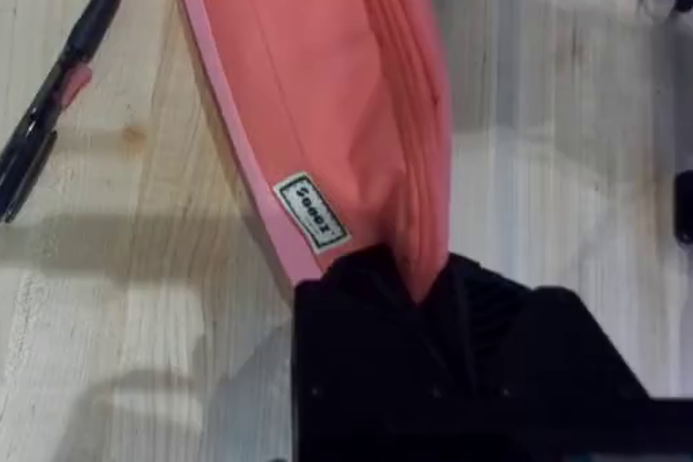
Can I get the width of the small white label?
0.6 inches
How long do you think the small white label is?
1.3 inches
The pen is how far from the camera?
8.6 inches
